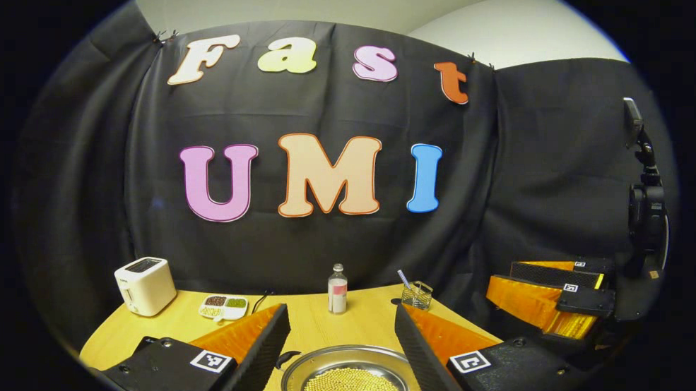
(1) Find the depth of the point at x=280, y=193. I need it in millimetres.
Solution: About 710 mm.
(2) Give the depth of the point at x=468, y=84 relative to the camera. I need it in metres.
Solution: That's 0.803 m.
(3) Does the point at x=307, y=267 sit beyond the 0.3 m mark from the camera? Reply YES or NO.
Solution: YES
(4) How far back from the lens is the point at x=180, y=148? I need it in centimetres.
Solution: The point at x=180, y=148 sits about 63.6 cm away.
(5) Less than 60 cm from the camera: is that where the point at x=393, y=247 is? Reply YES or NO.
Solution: NO
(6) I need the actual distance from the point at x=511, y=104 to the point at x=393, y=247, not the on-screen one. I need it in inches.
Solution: I'd say 34.6 in.
